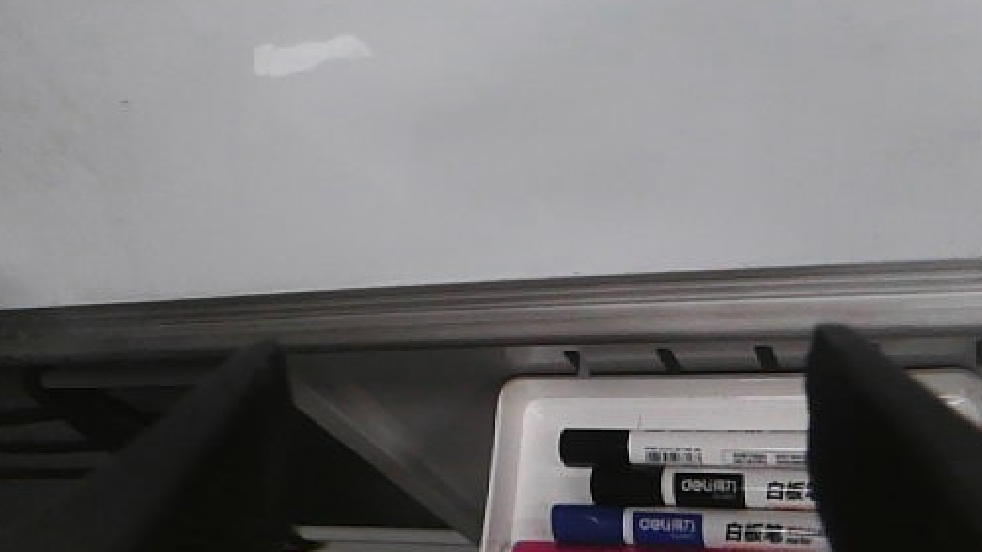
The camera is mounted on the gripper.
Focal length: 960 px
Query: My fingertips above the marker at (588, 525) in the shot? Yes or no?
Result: Yes.
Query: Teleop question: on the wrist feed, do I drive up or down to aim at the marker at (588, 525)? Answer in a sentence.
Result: Per the wrist feed, pointing the jaws at the marker at (588, 525) needs a move down.
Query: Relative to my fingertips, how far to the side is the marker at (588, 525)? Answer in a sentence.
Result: In the left-right direction, the marker at (588, 525) is displaced from the claw by 0.020 metres right.
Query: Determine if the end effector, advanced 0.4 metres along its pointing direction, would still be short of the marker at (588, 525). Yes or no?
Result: No
